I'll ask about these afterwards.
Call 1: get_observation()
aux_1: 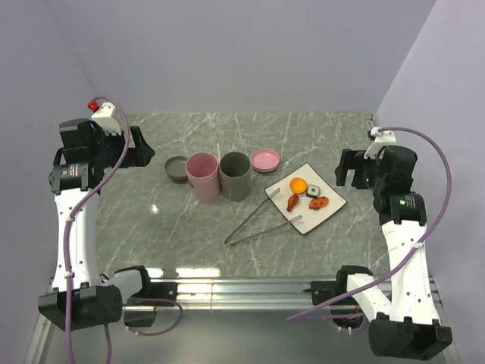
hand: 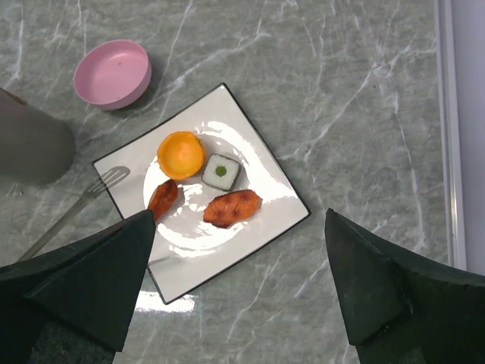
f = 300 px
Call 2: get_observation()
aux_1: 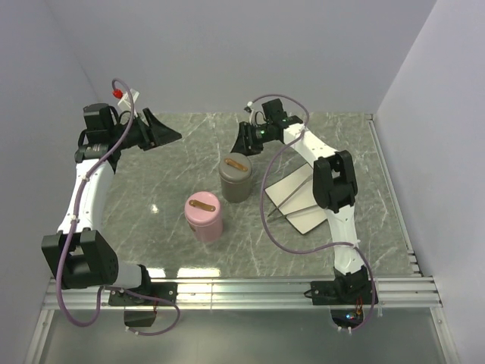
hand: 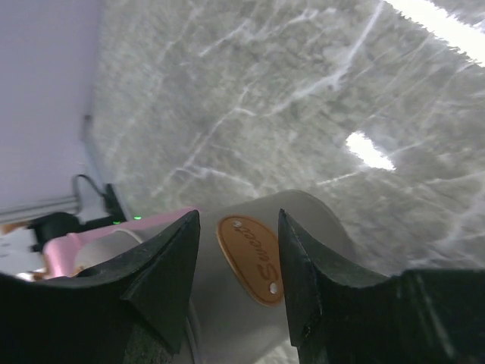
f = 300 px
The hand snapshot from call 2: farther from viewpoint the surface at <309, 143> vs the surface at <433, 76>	The surface at <309, 143>.
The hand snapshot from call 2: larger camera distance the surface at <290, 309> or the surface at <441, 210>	The surface at <441, 210>.
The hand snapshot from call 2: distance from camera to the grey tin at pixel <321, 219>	22.0 cm.
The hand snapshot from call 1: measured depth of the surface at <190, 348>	37.8 cm.
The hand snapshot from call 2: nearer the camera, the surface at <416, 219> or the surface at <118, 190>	The surface at <416, 219>.
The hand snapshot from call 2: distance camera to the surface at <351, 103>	20.6 cm.
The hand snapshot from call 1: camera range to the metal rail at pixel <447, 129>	40.0 cm.
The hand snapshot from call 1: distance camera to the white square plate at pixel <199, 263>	37.8 cm.
